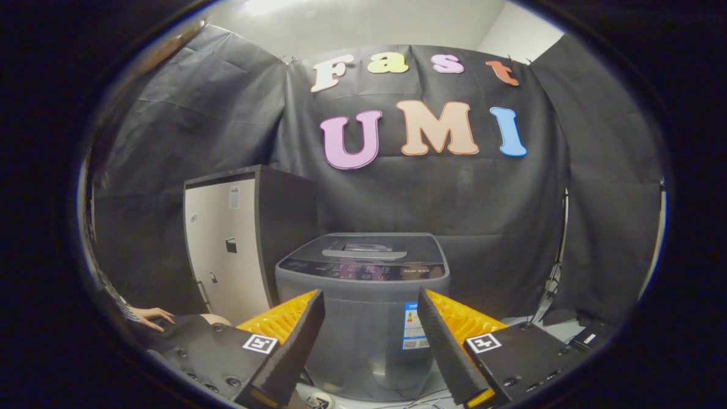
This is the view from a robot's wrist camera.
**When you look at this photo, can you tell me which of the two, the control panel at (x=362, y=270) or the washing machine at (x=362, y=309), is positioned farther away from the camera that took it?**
The control panel is the farther one.

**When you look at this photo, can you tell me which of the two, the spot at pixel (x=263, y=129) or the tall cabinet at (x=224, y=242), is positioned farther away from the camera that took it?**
The spot at pixel (x=263, y=129) is the farther one.

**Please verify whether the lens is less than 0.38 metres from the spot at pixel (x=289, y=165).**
No.

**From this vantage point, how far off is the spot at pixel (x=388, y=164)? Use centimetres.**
I'd estimate 80.7 centimetres.

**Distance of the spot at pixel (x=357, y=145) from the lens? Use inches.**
Roughly 33.2 inches from the viewpoint.

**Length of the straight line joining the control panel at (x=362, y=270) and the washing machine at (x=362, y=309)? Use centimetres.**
Just about 9.0 centimetres.

